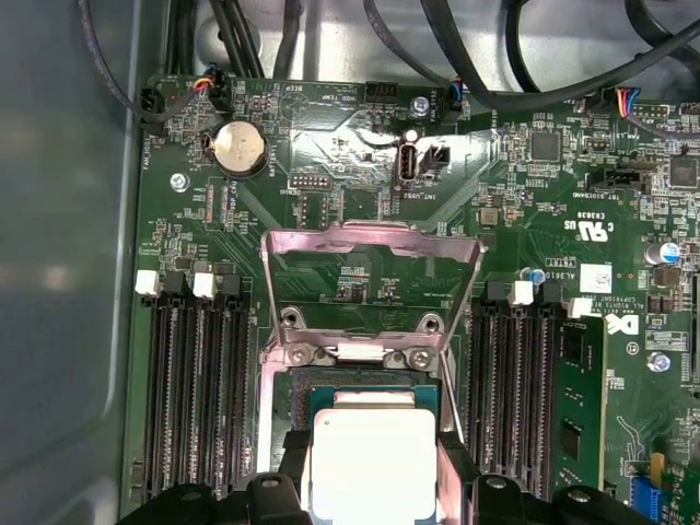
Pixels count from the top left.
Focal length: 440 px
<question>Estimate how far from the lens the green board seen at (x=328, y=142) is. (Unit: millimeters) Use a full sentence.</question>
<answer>The camera sees the green board seen at (x=328, y=142) at a depth of 174 millimeters.</answer>
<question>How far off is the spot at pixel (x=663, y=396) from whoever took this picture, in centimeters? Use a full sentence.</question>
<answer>In this image, the depth of the spot at pixel (x=663, y=396) is roughly 17 centimeters.</answer>
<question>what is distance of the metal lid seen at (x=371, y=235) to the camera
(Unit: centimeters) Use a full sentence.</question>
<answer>Seen from the camera, the metal lid seen at (x=371, y=235) lies at a depth of 17 centimeters.</answer>
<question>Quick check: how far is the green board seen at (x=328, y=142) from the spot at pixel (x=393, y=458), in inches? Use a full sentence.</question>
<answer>The spot at pixel (x=393, y=458) lies at a distance from the green board seen at (x=328, y=142) of about 5 inches.</answer>
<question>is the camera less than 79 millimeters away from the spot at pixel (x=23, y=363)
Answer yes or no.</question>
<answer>no</answer>
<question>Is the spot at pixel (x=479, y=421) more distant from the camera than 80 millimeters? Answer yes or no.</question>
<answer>yes</answer>
